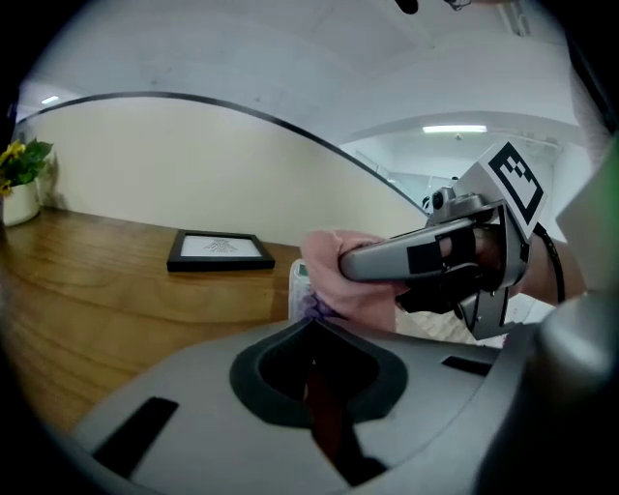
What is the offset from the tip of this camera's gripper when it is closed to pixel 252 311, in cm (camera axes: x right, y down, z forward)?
(-7.4, 1.8, 3.5)

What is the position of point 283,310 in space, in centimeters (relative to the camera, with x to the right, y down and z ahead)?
(-3.5, 7.7, 16.3)

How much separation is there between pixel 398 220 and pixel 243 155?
0.56 meters

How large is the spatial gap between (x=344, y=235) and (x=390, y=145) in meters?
4.29

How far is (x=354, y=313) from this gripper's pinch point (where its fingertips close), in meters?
0.03

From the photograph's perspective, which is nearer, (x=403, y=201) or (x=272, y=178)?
(x=272, y=178)

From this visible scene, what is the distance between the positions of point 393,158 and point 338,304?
451.2 centimetres

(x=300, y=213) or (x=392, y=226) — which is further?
(x=392, y=226)

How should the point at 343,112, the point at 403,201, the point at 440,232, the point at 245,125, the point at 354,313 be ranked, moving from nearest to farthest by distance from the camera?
1. the point at 440,232
2. the point at 354,313
3. the point at 245,125
4. the point at 403,201
5. the point at 343,112

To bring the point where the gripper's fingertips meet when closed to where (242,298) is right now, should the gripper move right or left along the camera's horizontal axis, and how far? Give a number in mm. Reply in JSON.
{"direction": "left", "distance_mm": 92}

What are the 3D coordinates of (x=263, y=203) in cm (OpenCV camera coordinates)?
(-10.8, -9.3, 30.1)

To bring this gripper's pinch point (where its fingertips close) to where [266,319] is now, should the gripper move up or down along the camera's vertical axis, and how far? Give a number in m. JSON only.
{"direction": "down", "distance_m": 0.025}

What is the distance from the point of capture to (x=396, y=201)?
47.9 cm

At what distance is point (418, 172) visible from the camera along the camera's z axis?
2.86 m

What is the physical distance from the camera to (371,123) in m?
1.69

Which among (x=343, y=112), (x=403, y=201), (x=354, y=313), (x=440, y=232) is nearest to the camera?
(x=440, y=232)

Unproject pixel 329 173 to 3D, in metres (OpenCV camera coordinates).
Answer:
(0.040, -0.181, 0.338)

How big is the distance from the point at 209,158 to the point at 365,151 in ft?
12.23

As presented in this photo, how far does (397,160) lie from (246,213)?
4309 millimetres

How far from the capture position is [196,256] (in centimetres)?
17.0

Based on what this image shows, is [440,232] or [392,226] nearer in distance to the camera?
[440,232]

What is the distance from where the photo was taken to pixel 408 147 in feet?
9.01

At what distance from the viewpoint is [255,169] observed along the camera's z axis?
268mm

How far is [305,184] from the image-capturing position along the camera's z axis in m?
0.32

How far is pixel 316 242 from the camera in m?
0.13

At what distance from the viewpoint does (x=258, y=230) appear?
31.9 centimetres

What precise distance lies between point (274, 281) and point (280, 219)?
0.17 m
